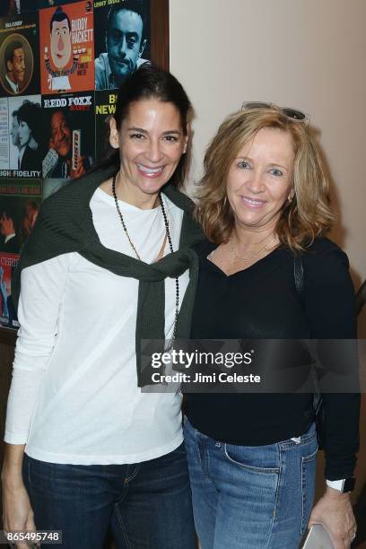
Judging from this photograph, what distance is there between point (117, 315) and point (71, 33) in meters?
1.21

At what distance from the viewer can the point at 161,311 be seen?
156 centimetres

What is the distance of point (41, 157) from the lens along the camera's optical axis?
235 centimetres

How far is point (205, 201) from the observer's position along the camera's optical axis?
182 cm

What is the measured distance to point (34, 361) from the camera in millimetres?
1529

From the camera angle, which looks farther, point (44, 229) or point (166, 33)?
point (166, 33)

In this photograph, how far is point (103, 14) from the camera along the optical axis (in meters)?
2.08

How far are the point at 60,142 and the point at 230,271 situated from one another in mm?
972

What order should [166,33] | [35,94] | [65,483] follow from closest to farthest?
[65,483] → [166,33] → [35,94]

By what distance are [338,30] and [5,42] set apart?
161 cm

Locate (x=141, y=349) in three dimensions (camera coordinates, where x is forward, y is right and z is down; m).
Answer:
(1.51, -0.10, 0.19)

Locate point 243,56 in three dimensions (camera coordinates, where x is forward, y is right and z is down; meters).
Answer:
(2.38, 0.24, -0.85)

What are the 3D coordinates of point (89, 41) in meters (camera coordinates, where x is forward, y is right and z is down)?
(2.14, -0.33, -0.82)

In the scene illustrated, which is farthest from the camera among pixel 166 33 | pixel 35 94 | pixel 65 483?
pixel 35 94

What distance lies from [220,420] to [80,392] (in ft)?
1.25

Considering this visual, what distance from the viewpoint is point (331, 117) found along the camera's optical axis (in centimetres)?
298

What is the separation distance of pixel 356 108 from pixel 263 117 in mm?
1751

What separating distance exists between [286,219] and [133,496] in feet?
2.81

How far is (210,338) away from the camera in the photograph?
1.65 meters

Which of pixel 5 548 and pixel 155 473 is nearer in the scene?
pixel 155 473

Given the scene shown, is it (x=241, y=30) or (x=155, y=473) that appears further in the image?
(x=241, y=30)

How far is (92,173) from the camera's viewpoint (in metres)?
1.63

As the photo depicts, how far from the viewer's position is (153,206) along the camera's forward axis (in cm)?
169
